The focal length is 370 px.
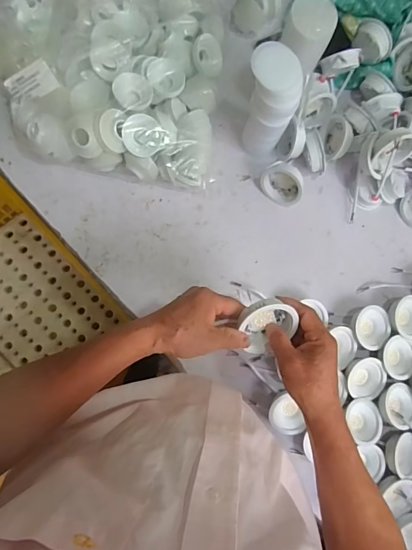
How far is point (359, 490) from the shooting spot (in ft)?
1.136

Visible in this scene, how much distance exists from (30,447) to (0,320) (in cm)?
108.3

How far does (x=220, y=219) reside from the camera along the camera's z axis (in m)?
0.643

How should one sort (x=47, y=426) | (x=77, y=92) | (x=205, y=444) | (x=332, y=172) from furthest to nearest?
(x=332, y=172)
(x=77, y=92)
(x=47, y=426)
(x=205, y=444)

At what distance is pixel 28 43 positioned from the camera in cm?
59.2

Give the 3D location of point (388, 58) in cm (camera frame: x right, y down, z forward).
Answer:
(32.1, -37.6, 67.0)

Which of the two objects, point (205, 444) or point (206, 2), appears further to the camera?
point (206, 2)

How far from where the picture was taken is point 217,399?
36.8cm

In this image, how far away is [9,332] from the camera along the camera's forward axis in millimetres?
1289

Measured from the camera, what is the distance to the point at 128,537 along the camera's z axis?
209 millimetres

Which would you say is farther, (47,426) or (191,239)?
(191,239)

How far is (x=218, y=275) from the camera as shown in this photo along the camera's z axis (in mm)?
623

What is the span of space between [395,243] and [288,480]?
473mm

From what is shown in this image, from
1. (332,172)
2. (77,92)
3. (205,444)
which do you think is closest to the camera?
(205,444)

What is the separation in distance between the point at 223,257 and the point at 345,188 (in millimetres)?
253

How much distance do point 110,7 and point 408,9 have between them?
52.8cm

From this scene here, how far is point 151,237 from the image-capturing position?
63.0cm

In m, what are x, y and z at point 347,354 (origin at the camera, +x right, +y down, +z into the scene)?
(0.233, 0.131, 0.593)

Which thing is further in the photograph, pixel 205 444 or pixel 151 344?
pixel 151 344

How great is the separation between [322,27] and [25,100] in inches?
16.83

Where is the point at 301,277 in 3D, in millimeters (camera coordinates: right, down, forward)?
(163, 5, 633)

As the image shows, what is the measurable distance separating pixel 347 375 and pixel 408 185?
348 millimetres

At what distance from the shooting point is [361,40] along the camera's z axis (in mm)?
656
